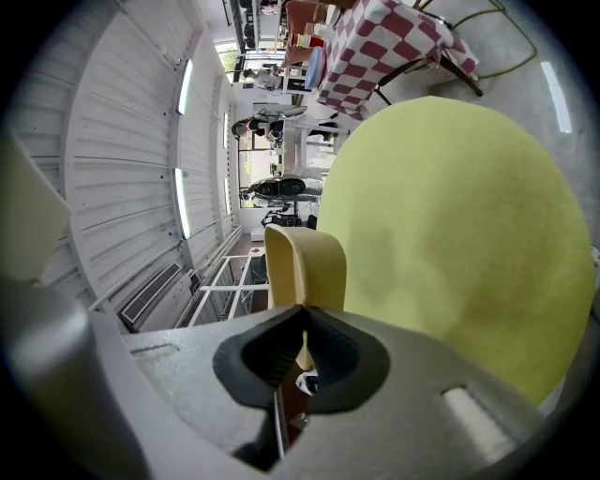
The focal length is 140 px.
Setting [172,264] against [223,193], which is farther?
[223,193]

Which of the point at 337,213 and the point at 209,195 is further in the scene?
the point at 209,195

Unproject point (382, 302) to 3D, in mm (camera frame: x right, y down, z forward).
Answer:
(129, 106, 202)

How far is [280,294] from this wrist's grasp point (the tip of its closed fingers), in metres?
0.107

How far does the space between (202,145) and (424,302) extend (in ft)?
16.635

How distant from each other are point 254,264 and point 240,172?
153.86 inches

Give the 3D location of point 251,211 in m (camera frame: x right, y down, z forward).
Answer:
(-2.021, -1.015, 5.435)

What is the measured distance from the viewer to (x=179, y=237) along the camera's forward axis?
246.7cm

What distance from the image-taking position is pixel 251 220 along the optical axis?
5540 millimetres

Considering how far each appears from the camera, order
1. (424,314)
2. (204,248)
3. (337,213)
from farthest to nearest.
(204,248)
(337,213)
(424,314)

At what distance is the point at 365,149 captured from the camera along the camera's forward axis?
0.217m

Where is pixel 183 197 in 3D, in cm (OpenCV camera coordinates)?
(-214.5, -71.3, 208.5)

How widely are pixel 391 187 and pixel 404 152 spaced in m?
0.051

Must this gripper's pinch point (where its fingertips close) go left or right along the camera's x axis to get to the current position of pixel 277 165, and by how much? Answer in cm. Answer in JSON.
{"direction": "left", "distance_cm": 35.0}

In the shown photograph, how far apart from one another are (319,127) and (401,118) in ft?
5.686

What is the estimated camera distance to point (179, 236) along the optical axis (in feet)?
8.071

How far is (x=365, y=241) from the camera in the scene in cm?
24.7

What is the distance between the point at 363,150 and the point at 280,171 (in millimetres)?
1896

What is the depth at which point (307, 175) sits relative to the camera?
5.190 ft

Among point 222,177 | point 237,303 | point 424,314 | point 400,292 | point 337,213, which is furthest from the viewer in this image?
point 222,177

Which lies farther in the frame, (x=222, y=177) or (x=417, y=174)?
(x=222, y=177)

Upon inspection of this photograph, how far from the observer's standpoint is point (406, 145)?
0.452ft

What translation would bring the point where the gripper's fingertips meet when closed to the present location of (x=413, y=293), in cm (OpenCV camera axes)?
(14.6, 1.8, 4.0)

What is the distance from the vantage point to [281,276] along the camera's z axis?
7.77 inches

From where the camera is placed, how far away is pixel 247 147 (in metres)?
4.876

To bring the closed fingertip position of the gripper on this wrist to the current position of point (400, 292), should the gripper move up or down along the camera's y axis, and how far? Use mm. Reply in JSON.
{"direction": "down", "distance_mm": 24}

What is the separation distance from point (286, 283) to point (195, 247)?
156.81 inches
